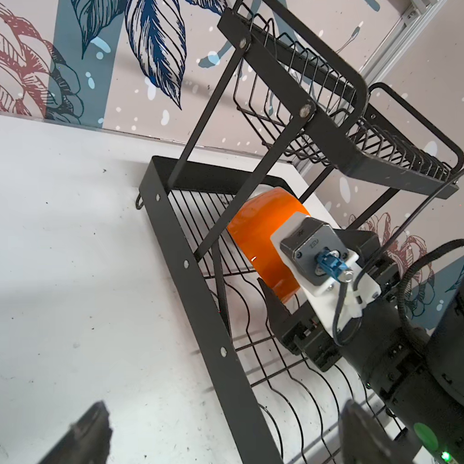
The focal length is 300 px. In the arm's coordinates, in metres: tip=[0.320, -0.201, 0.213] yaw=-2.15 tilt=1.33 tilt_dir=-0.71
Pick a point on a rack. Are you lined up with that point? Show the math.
Rack: pixel (300, 96)
Where the gripper would land if lowered vertically: below the picture
Error right in the picture: about 0.041 m
Error up in the picture: about 0.197 m
Picture right, in the arm's axes = (cos(yaw), sin(yaw)) = (cos(-2.15), sin(-2.15)) = (-0.547, -0.837)
Picture up, in the arm's axes = (-sin(yaw), cos(yaw)) = (0.837, -0.547)
Move = error right * picture right + error up * picture up = 0.041 * (-0.547, -0.837) + 0.197 * (0.837, -0.547) = (0.142, -0.142) m
Target = tip + move = (0.320, -0.201) + (0.142, -0.142) = (0.462, -0.343) m
Length of the move = sqrt(0.142^2 + (-0.142)^2) = 0.201 m
Lined up (within 0.02 m)? 0.201 >= 0.02, so no
